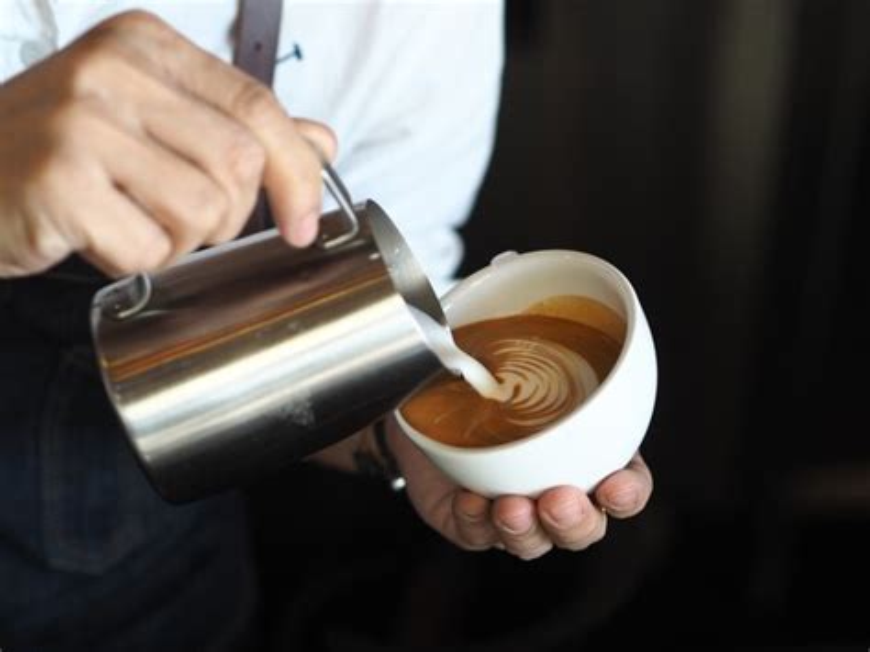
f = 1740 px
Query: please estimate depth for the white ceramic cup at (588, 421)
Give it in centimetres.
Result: Approximately 63.7 centimetres.
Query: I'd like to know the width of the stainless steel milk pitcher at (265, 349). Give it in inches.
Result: It's about 3.1 inches across.
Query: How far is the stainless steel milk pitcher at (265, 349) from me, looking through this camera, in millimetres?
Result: The stainless steel milk pitcher at (265, 349) sits about 619 millimetres away.
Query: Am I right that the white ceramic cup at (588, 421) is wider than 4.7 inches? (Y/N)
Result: N
